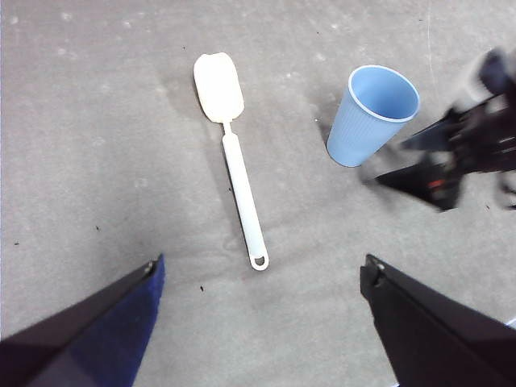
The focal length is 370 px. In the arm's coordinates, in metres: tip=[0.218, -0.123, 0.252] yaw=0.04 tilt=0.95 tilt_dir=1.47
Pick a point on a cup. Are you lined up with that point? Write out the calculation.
Cup: at (380, 100)
Spot straight below the gripper: (215, 369)
Offset right in the picture ≈ 0.169 m
Offset up in the picture ≈ 0.279 m
Picture right, in the arm's axes = (cos(yaw), sin(yaw)) = (cos(0.04), sin(0.04)) = (0.999, 0.040)
Picture up, in the arm's axes = (-sin(yaw), cos(yaw)) = (-0.040, 0.999)
Move = offset right × picture right + offset up × picture up = 0.169 × (0.999, 0.040) + 0.279 × (-0.040, 0.999) = (0.158, 0.285) m
New position = tip + move = (0.218, -0.123) + (0.158, 0.285) = (0.376, 0.162) m
Distance to move = √(0.158² + 0.285²) = 0.326 m
Lined up (within 0.02 m)? 0.326 ≥ 0.02, so no
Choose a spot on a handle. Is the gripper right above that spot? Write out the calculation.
Handle: at (250, 221)
Spot straight below the gripper: (215, 369)
Offset right in the picture ≈ 0.027 m
Offset up in the picture ≈ 0.145 m
Picture right, in the arm's axes = (cos(yaw), sin(yaw)) = (cos(0.04), sin(0.04)) = (0.999, 0.040)
Picture up, in the arm's axes = (-sin(yaw), cos(yaw)) = (-0.040, 0.999)
Move = offset right × picture right + offset up × picture up = 0.027 × (0.999, 0.040) + 0.145 × (-0.040, 0.999) = (0.021, 0.146) m
New position = tip + move = (0.218, -0.123) + (0.021, 0.146) = (0.239, 0.023) m
Distance to move = √(0.021² + 0.146²) = 0.148 m
Lined up (within 0.02 m)? 0.148 ≥ 0.02, so no
